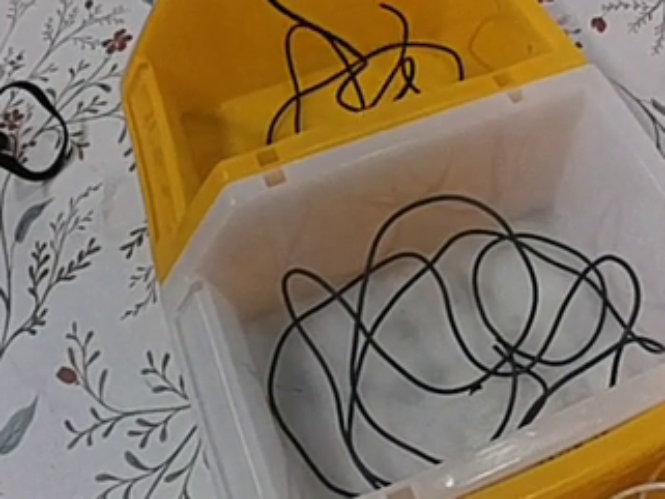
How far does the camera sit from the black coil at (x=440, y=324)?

Approx. 11.0in.

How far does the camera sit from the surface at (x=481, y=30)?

Approx. 12.0in.

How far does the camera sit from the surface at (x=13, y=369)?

Approx. 11.6in.

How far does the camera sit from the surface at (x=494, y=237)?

Approx. 11.5in.

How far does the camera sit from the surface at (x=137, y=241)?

Approx. 12.7in.

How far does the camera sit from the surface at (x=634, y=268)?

Approx. 9.5in.

